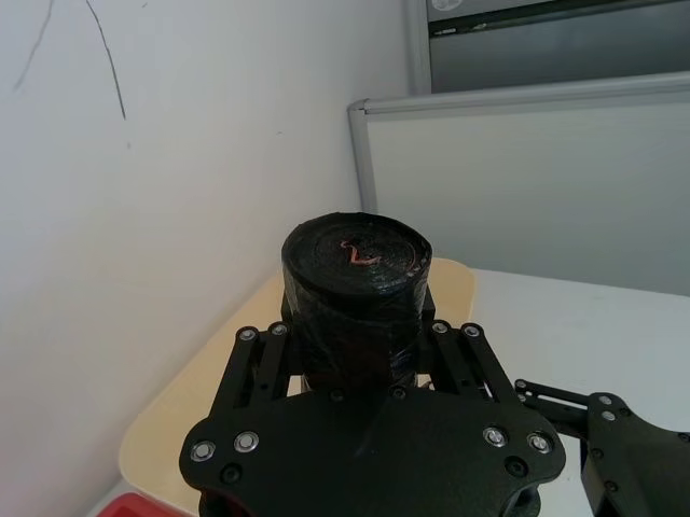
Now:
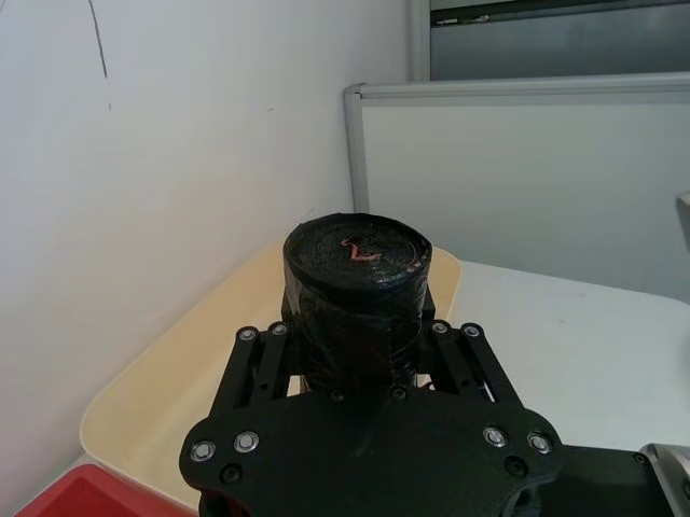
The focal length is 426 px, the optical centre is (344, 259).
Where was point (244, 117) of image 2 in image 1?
[254, 144]
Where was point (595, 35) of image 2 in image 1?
[592, 36]
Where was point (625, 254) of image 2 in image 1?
[639, 252]
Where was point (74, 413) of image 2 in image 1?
[109, 442]
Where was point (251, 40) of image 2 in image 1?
[258, 69]
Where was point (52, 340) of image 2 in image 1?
[85, 374]
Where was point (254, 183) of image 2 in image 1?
[268, 206]
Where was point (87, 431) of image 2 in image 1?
[124, 460]
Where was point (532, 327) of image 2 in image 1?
[550, 332]
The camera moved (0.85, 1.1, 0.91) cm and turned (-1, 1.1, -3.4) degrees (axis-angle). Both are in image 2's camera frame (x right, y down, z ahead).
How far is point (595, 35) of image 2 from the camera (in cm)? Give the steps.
Same point in image 1: (592, 36)
Lens distortion: small
Without the rotation = (592, 36) rotated by (1, -1.1, 3.4) degrees = (596, 44)
Disparity in y = 44 - 35 = 9 px, too small to triangulate
Estimated depth ≈ 68.3 cm
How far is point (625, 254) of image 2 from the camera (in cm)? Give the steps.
Same point in image 1: (639, 252)
Lens distortion: small
Without the rotation = (639, 252) rotated by (1, -1.1, 3.4) degrees = (627, 262)
Disparity in y = 262 - 254 = 8 px, too small to triangulate
Estimated depth ≈ 61.0 cm
